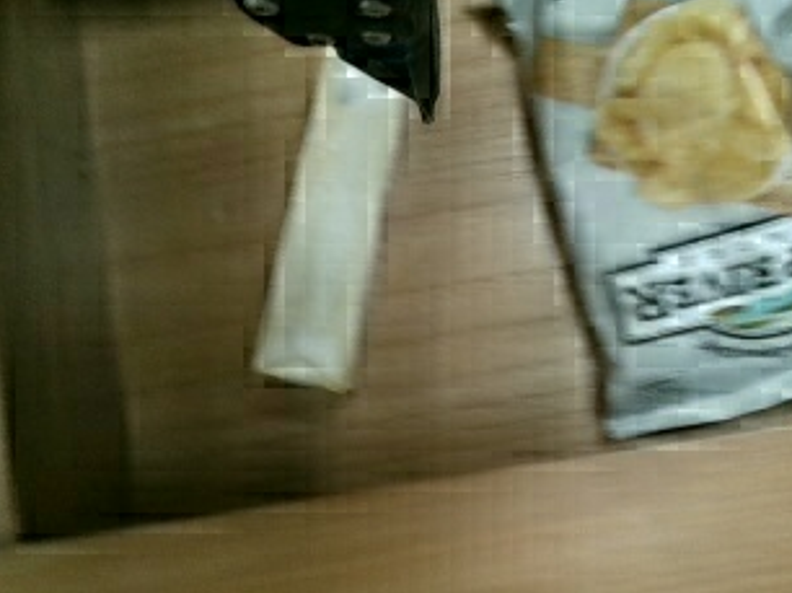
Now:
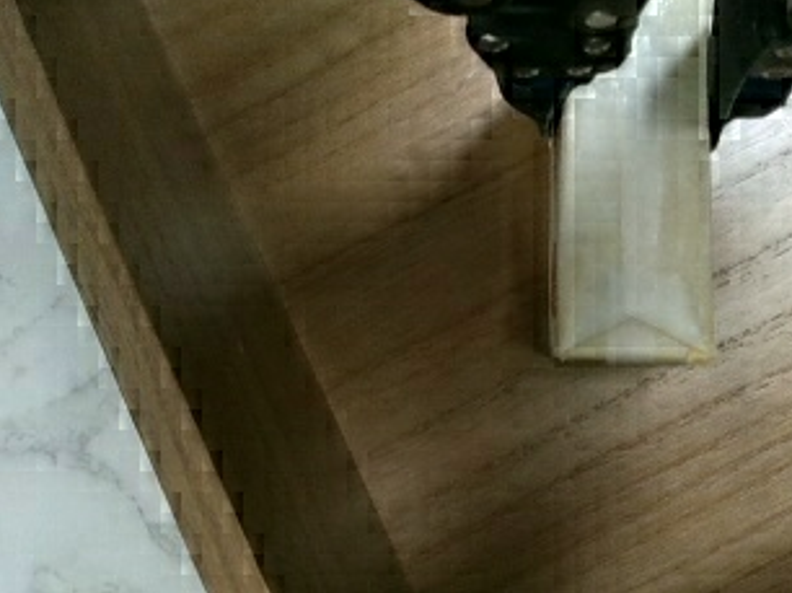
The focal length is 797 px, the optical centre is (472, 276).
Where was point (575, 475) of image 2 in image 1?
[261, 448]
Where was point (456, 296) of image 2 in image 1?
[230, 309]
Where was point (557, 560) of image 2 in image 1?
[229, 497]
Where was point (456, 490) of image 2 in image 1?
[183, 432]
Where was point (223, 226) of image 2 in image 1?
[90, 215]
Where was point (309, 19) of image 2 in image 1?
[205, 99]
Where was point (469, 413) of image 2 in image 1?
[210, 386]
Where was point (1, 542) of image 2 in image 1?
out of view
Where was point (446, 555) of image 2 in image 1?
[160, 470]
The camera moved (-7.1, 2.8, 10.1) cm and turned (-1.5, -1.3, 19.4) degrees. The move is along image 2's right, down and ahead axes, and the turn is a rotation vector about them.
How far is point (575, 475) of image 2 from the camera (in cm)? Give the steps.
Match in image 1: (261, 448)
Lens distortion: small
With the camera's turn undone = (261, 448) rotated by (1.5, 1.3, -19.4) degrees = (346, 482)
Shift in x = 346 − 575 = -229 px
Pixels from centre = 346 − 472 = -126 px
Depth = (focal length × move right − pixels from centre × move ahead) ÷ shift = (797 × (-7.1) − (-126) × 10.1) ÷ (-229) = (-5658.7 − (-1272.6)) ÷ (-229) = -4386.1 ÷ (-229) = 19.2 cm
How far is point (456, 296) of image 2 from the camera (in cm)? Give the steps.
Match in image 1: (230, 309)
Lens distortion: small
With the camera's turn undone = (230, 309) rotated by (1.5, 1.3, -19.4) degrees = (271, 363)
Shift in x = 271 − 456 = -185 px
Pixels from centre = 271 − 472 = -201 px
Depth = (focal length × move right − pixels from centre × move ahead) ÷ shift = (797 × (-7.1) − (-201) × 10.1) ÷ (-185) = (-5658.7 − (-2030.1)) ÷ (-185) = -3628.6 ÷ (-185) = 19.6 cm
